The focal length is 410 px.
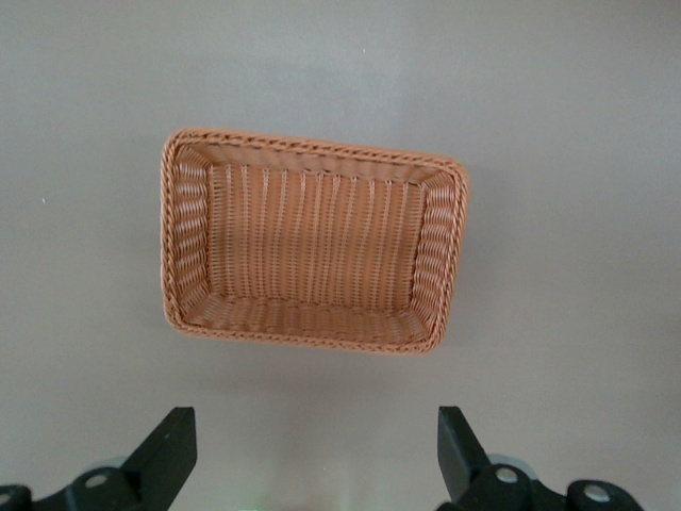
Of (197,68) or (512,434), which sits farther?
(512,434)

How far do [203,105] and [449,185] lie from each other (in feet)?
1.006

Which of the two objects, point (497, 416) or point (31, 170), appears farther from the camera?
point (497, 416)

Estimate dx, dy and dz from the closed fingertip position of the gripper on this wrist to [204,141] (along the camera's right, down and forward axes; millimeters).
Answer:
(-140, -191, 279)

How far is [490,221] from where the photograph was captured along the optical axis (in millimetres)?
541

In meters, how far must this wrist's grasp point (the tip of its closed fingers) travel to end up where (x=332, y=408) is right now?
0.462

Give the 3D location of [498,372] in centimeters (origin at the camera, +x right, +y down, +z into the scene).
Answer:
(22.5, 16.2, 59.6)

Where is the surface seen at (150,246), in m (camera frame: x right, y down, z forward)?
(-0.249, -0.018, 0.530)

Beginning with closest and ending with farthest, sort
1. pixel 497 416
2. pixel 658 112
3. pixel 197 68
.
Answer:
pixel 197 68 < pixel 658 112 < pixel 497 416

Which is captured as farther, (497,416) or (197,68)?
(497,416)

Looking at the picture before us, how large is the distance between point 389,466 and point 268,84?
56.7 cm

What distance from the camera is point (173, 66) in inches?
18.83

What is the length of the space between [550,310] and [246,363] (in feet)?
1.421

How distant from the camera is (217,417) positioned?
0.597 meters

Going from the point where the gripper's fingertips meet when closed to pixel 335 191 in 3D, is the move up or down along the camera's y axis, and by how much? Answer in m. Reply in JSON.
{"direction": "up", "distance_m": 0.148}

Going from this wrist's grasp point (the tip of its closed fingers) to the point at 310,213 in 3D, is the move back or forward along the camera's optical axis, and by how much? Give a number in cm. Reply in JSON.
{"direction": "forward", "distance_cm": 35.6}

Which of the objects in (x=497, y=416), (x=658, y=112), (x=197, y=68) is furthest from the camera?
(x=497, y=416)

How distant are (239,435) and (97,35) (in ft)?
1.801

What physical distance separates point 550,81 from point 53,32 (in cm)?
58.4

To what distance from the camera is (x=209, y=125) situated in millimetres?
496

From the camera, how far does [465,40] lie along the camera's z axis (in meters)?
0.484

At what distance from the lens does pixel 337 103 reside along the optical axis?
1.628 ft

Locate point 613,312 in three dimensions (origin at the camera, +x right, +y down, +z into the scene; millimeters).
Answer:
(383, 74, 580)

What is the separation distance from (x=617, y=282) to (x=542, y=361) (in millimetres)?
151

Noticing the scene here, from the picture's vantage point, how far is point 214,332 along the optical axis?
19.64 inches

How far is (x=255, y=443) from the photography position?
2.000 feet

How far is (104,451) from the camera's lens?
0.603 meters
